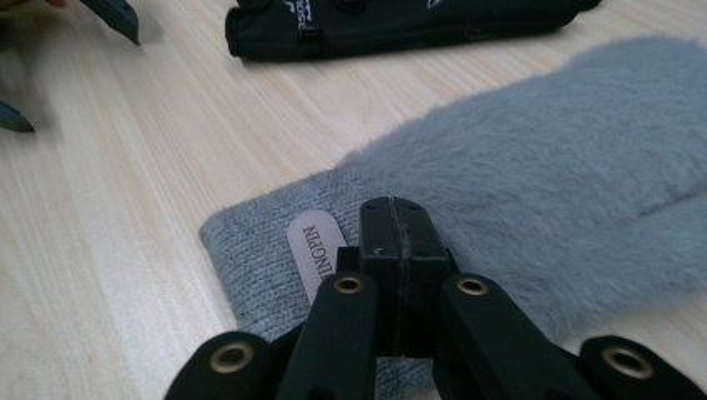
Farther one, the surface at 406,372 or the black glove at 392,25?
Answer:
black glove at 392,25
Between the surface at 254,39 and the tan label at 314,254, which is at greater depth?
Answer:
surface at 254,39
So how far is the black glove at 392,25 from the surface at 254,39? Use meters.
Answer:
0.076
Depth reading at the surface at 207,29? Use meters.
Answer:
0.229
